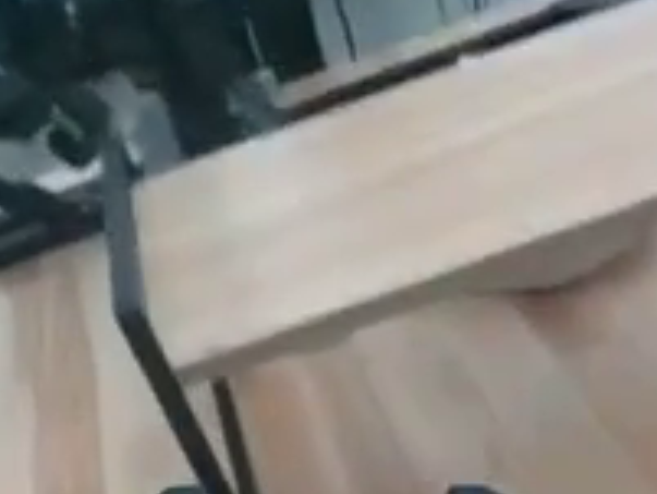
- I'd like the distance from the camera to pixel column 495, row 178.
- ~47.5 centimetres
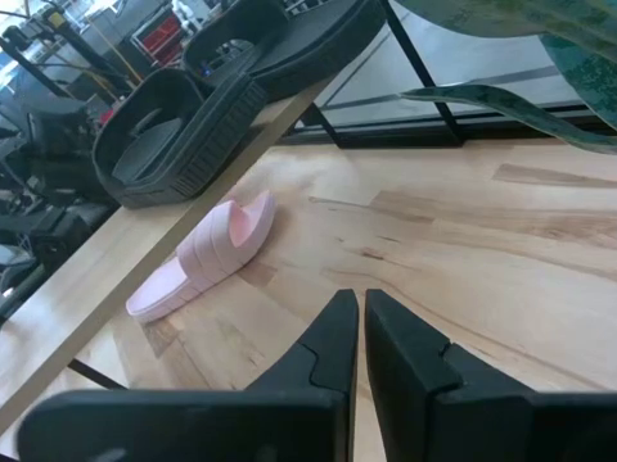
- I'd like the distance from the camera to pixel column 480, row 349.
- ~24.7 centimetres
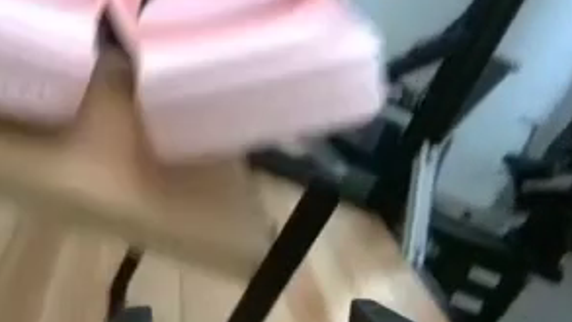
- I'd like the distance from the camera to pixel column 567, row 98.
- ~435.5 centimetres
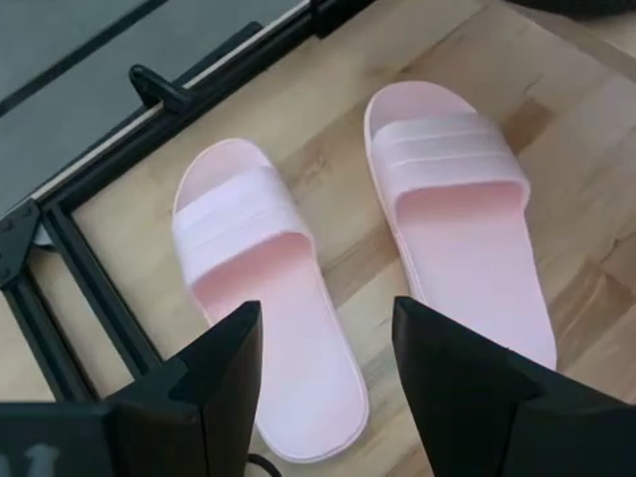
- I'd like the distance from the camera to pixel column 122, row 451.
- ~3.5 centimetres
